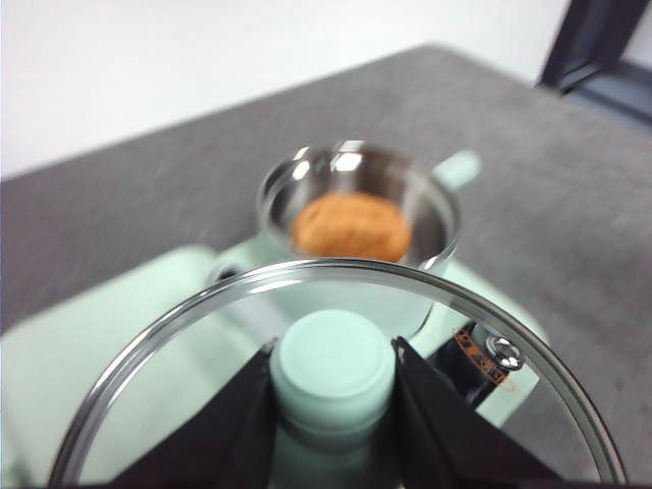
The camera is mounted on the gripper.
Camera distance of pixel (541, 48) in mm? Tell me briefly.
I'd estimate 1377 millimeters.
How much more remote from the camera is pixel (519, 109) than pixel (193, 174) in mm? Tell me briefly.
Estimated 211 millimeters.
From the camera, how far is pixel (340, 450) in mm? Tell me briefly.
Its depth is about 106 millimeters.
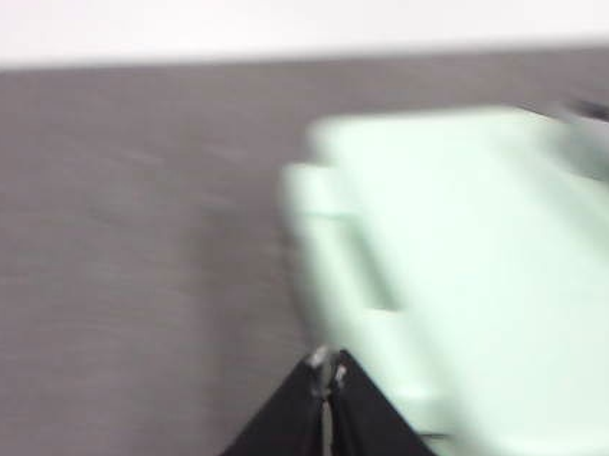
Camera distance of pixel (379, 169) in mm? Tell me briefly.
I'd estimate 374 millimeters.
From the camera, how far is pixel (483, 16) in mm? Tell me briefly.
Its depth is about 748 millimeters.
